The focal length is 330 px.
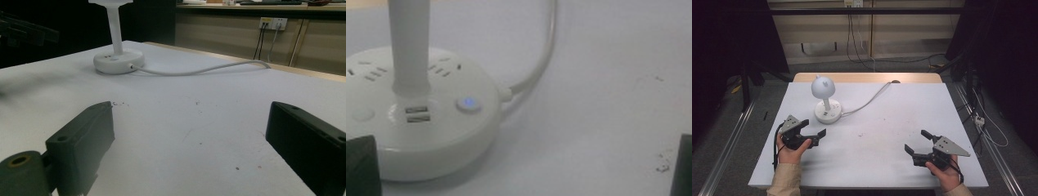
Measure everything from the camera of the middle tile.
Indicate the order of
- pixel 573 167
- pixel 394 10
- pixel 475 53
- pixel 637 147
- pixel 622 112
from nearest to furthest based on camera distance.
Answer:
pixel 394 10 < pixel 573 167 < pixel 637 147 < pixel 622 112 < pixel 475 53

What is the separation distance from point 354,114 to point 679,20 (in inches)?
17.84

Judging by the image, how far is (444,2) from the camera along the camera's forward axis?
39.1cm

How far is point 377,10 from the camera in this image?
0.35 metres

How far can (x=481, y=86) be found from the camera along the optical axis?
0.736ft

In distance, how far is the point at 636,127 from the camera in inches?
10.61

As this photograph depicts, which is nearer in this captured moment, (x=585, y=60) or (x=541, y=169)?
(x=541, y=169)

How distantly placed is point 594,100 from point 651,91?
0.07 m

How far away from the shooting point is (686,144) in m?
0.09

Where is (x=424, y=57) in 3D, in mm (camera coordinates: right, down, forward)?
(-56, -24, 194)

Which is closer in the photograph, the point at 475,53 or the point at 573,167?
the point at 573,167

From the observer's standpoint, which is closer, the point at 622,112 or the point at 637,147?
the point at 637,147

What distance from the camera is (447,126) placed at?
18.7 centimetres

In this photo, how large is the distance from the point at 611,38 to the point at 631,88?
0.322 feet

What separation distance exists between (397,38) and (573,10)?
31.1 cm

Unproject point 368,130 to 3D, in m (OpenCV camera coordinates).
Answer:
(-0.081, 0.018, 0.171)

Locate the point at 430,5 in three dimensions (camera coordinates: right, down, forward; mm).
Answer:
(-101, -105, 380)

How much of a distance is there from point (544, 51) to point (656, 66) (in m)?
0.12

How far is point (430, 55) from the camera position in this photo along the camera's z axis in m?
0.24

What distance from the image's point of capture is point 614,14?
1.511ft

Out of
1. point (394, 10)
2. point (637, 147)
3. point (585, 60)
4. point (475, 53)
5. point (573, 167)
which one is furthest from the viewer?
point (585, 60)

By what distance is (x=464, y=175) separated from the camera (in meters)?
0.20

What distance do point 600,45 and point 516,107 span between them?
0.16 m
